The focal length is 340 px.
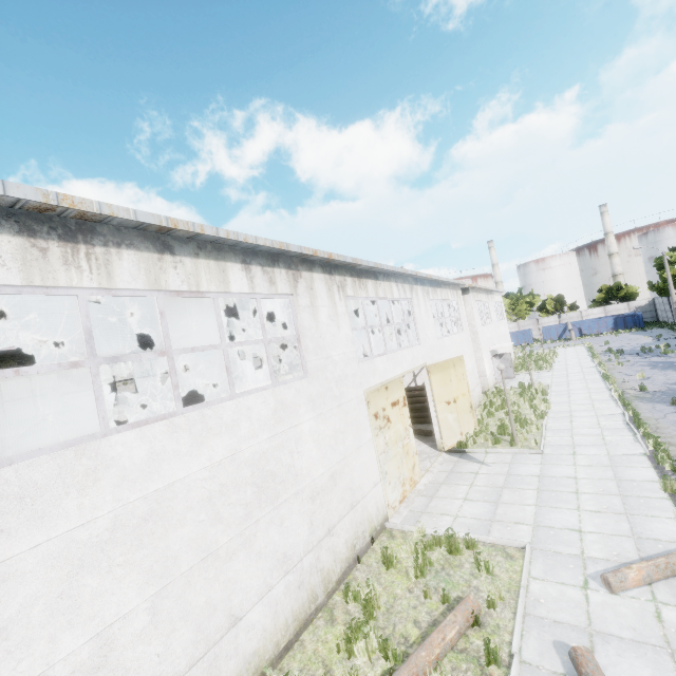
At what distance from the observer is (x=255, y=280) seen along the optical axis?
7391mm

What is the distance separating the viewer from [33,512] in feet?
12.8

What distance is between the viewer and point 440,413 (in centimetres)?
1498

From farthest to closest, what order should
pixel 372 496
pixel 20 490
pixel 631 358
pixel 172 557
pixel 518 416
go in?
pixel 631 358 → pixel 518 416 → pixel 372 496 → pixel 172 557 → pixel 20 490

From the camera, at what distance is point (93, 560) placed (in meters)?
4.27

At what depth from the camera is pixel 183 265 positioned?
6020 mm

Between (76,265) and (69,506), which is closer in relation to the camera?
(69,506)

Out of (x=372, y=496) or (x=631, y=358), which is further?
(x=631, y=358)

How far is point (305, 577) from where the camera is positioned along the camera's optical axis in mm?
7109

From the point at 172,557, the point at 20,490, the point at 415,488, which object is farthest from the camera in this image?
the point at 415,488

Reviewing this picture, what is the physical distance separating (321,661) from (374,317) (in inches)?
861

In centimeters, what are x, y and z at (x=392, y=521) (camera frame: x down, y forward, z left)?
(550, 1015, -163)

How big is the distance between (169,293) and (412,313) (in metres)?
11.1

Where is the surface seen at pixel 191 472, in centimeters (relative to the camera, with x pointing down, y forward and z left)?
(219, 549, 238)

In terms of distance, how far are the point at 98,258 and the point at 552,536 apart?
1107 centimetres

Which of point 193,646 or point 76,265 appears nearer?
point 76,265

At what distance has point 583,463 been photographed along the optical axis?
38.0 feet

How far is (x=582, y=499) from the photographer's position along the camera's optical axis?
951 centimetres

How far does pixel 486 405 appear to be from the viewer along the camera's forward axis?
68.2 ft

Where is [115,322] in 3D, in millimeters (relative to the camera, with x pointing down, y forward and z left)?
(-698, 15406, 10134)

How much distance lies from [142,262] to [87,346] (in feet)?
5.16

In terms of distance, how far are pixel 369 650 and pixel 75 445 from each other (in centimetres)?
597

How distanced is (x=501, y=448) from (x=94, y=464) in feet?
47.2
